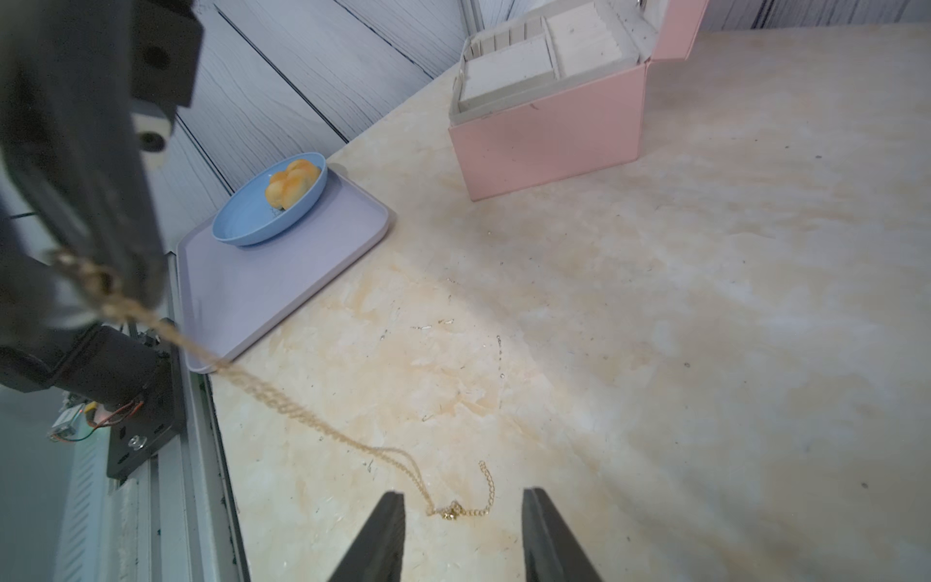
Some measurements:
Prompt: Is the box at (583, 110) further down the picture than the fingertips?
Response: no

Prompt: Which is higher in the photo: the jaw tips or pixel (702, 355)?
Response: pixel (702, 355)

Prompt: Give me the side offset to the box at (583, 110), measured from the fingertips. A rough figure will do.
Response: right 103 millimetres

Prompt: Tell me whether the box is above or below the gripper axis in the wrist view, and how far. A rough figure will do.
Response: up 106 millimetres

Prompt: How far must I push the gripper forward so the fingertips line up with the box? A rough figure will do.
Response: 258 millimetres

